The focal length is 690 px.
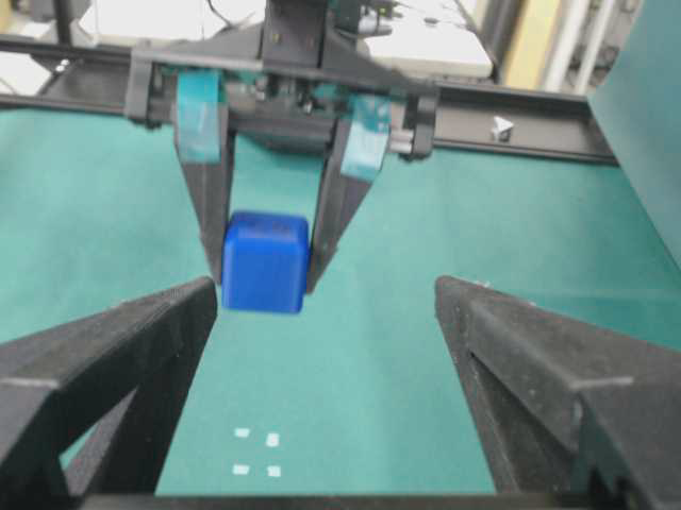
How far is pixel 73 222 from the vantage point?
58.3 cm

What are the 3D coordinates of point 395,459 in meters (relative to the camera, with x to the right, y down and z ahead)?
(0.039, 0.126, 0.447)

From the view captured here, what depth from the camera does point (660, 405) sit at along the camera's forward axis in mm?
82

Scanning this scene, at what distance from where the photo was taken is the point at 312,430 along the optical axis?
17.86 inches

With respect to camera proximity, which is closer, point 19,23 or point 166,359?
point 166,359

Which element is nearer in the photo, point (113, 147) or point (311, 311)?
point (311, 311)

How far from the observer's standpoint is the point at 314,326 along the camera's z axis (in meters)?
0.531

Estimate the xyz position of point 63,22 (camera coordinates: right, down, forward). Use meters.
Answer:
(-0.329, -0.293, 0.835)

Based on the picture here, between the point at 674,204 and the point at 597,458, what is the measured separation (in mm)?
658

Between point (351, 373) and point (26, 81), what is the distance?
534 mm

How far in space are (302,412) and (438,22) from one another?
838mm

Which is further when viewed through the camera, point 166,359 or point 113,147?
point 113,147

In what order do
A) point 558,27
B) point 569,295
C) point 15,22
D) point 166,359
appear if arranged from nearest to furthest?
point 166,359
point 569,295
point 558,27
point 15,22

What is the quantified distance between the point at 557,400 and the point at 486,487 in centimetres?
37.5

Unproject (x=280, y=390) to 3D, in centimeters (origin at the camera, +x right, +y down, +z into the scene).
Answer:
(-3.8, 8.7, 47.6)

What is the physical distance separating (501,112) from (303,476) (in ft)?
1.890

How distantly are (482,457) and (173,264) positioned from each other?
0.924 feet

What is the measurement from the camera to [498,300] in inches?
5.06

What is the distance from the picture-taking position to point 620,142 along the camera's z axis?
78.1 cm

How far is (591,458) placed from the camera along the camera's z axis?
0.276 feet

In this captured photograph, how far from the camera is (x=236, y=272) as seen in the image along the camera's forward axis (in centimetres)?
27.2

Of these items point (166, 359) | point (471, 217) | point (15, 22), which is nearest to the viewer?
point (166, 359)

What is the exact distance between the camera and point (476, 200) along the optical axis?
2.297ft
